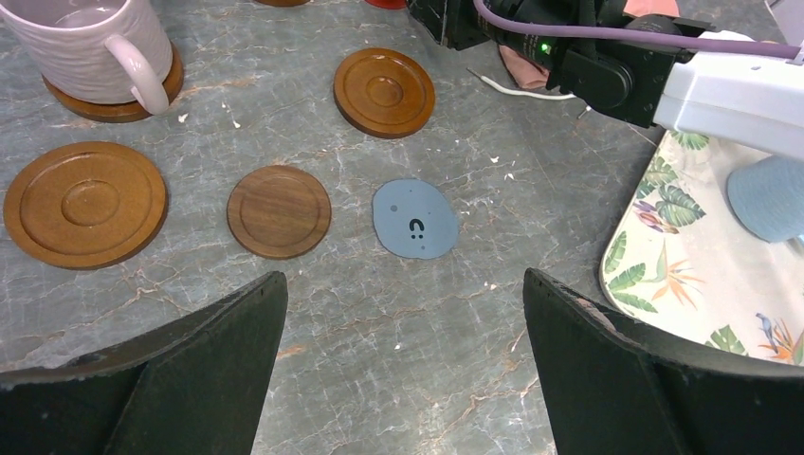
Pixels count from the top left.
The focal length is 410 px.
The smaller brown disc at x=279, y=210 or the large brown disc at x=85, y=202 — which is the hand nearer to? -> The smaller brown disc
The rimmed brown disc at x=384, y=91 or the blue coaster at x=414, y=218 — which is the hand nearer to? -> The blue coaster
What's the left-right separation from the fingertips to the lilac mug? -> Left by 0.228 m
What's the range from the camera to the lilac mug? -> 0.296 m
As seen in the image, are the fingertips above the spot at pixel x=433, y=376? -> Yes
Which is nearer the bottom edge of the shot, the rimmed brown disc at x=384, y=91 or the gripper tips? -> The gripper tips
